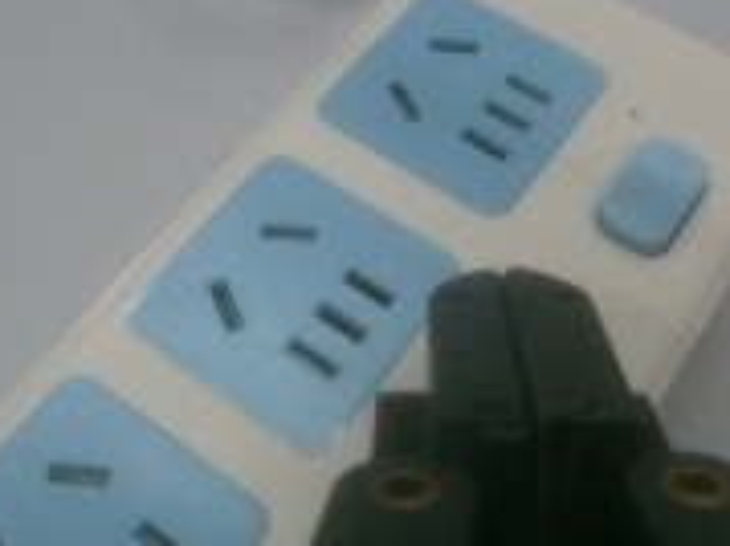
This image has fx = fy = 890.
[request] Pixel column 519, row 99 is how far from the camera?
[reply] approx. 13.6 centimetres
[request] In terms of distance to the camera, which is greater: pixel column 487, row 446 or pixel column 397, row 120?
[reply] pixel column 397, row 120
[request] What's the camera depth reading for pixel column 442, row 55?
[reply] approx. 14.1 centimetres
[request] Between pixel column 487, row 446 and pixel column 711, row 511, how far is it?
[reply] approx. 1.9 centimetres
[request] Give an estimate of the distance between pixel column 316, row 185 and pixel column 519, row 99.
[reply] approx. 3.5 centimetres
